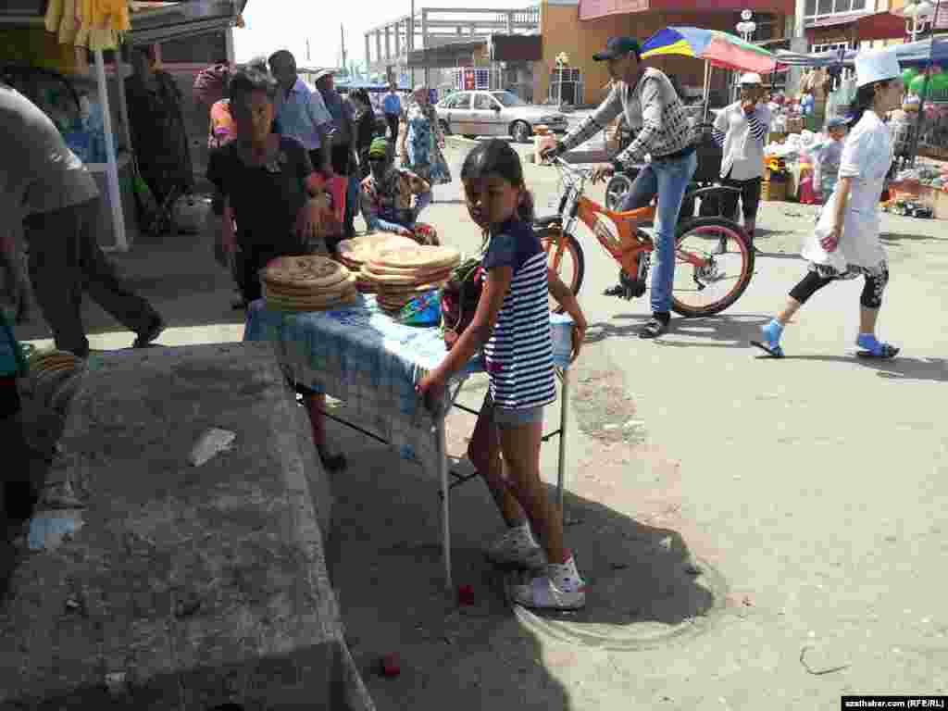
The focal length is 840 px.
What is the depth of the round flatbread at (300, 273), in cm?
379.7
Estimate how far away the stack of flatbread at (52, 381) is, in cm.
384.8
